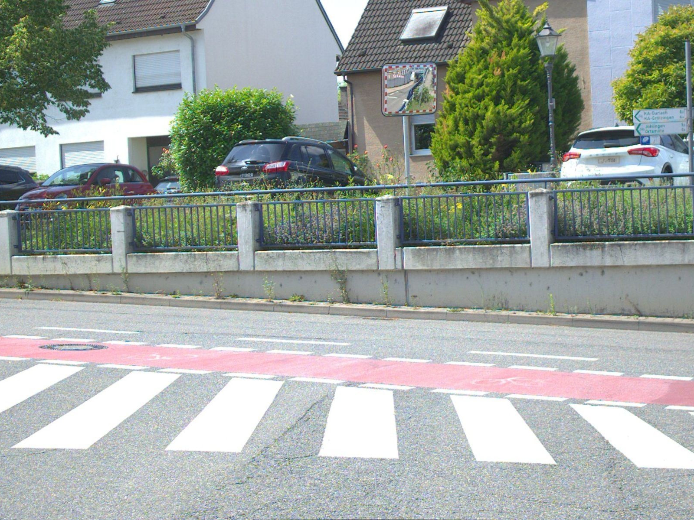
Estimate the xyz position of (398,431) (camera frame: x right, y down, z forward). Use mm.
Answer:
(373, 1234, 10751)

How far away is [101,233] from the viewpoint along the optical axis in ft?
88.6

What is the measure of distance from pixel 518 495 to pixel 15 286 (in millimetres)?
20360

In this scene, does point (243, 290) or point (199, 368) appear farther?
point (243, 290)

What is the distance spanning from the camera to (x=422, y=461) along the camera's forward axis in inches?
366

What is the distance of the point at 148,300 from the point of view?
25.4 metres

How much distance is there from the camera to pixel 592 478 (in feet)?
29.2

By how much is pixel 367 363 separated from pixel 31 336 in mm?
4578

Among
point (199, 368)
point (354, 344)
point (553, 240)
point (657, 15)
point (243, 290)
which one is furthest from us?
point (657, 15)

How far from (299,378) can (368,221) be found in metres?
10.4

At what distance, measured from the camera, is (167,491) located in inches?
323

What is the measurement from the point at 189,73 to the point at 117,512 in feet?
149

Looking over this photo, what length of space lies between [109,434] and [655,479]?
3.77m

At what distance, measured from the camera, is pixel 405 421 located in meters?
11.4

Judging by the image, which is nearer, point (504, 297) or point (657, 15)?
point (504, 297)

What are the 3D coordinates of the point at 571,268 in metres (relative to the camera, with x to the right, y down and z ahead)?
(3.44, 0.13, 22.70)

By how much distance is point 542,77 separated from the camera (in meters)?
38.9

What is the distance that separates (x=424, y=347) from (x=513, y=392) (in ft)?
14.2

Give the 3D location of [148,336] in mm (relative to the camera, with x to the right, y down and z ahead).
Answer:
(-2454, 943, 18378)

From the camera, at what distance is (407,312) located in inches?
920

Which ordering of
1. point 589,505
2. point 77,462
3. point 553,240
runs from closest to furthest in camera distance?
point 589,505
point 77,462
point 553,240

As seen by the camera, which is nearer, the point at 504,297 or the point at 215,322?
the point at 215,322

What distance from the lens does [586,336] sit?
2039cm
